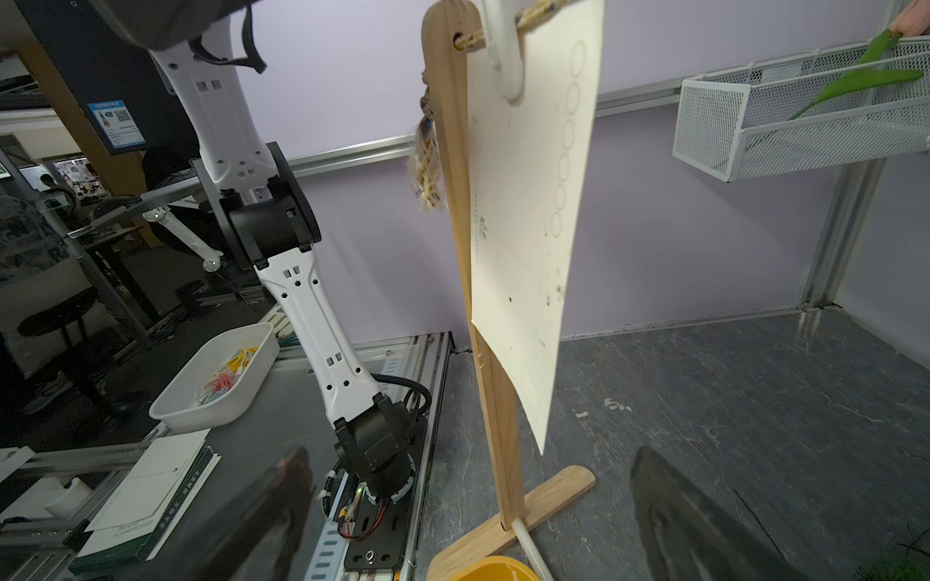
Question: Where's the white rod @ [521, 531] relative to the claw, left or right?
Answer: right

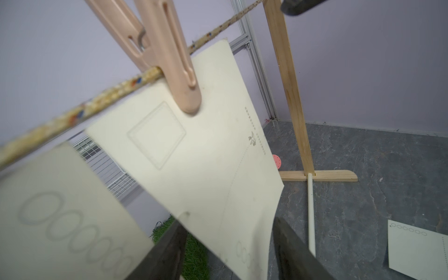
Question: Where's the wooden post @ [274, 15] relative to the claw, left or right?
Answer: right

